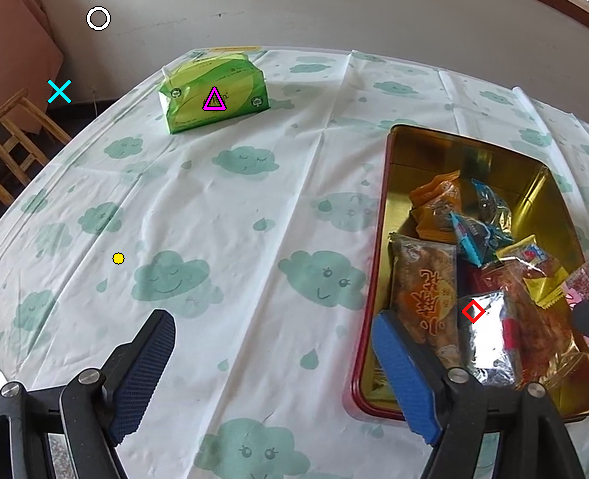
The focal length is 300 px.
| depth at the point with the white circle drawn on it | 113.0 cm. |
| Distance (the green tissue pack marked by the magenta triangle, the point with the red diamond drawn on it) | 34.8 cm. |
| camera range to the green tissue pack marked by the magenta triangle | 33.5 cm. |
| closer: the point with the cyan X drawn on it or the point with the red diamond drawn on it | The point with the red diamond drawn on it. |
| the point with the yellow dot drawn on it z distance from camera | 24.0 cm. |
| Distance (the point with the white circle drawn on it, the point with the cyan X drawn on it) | 87.0 cm. |
